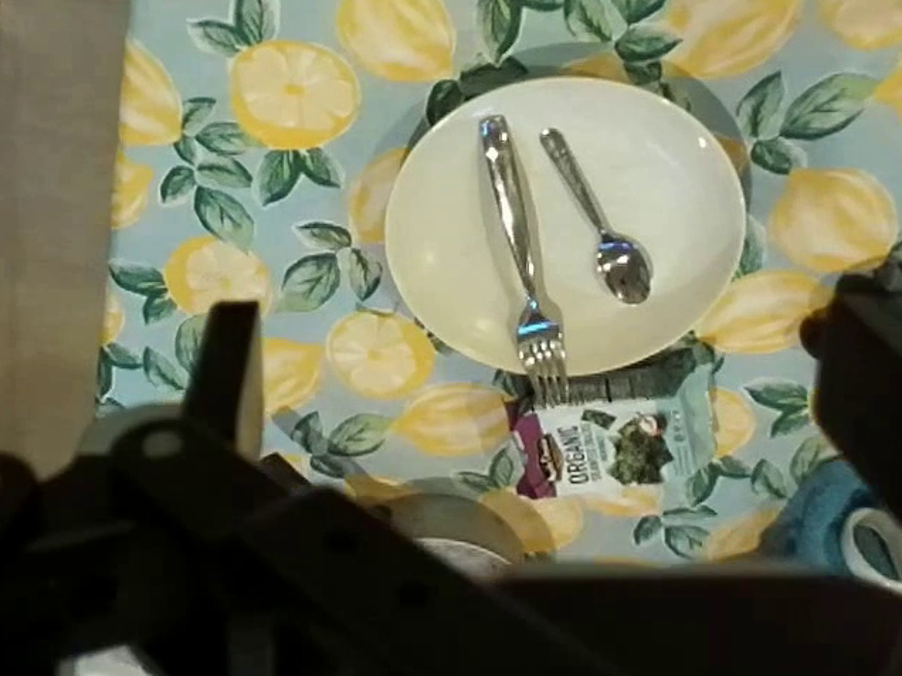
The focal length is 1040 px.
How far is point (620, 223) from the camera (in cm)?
65.9
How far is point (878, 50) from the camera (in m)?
0.59
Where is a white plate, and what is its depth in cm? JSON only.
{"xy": [650, 153], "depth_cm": 63.0}
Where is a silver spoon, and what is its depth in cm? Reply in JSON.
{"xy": [624, 267], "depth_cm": 65.9}
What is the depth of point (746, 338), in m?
0.71
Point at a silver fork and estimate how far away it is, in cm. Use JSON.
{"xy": [536, 326], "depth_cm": 68.0}
